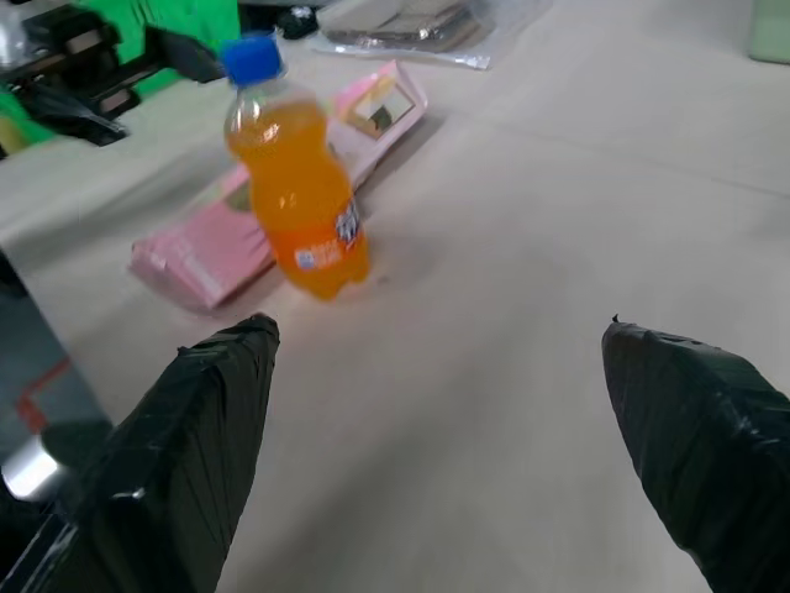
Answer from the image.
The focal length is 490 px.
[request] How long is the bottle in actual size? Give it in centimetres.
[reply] around 15.1 centimeters
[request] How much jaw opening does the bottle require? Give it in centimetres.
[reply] Around 4.7 centimeters across.
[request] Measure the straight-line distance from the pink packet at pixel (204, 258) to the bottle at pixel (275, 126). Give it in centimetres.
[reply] Somewhere around 11.0 centimeters.
